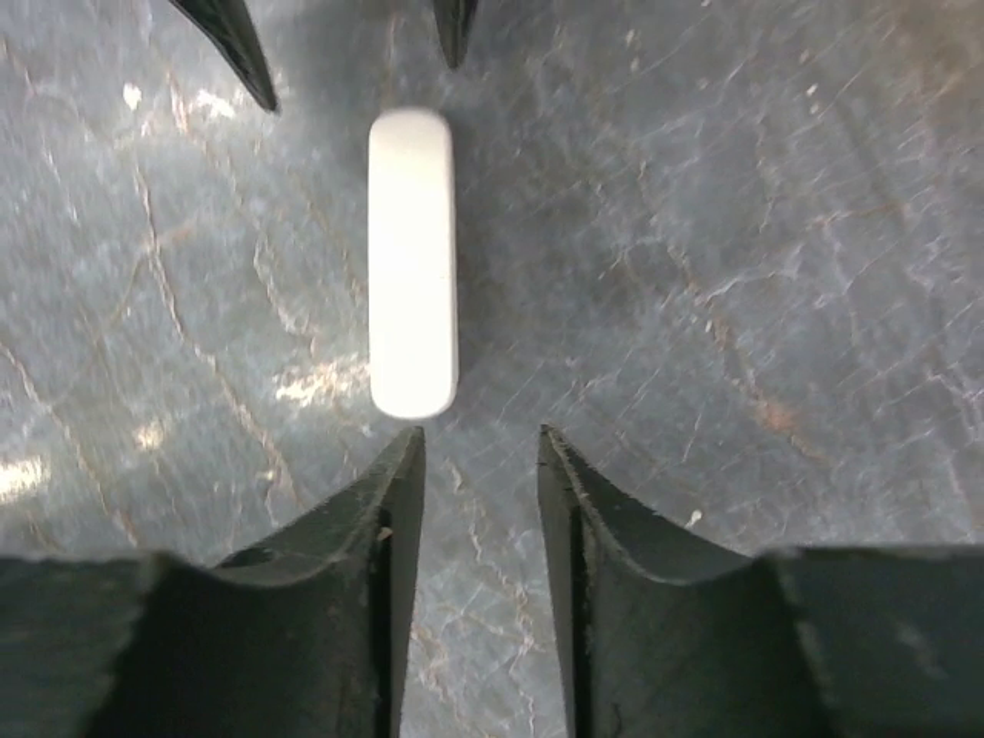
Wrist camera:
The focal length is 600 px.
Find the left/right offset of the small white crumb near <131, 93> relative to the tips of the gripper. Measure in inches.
From here, 5 inches to the left.
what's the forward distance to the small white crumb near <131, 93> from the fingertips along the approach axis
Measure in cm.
I'd say 15 centimetres.
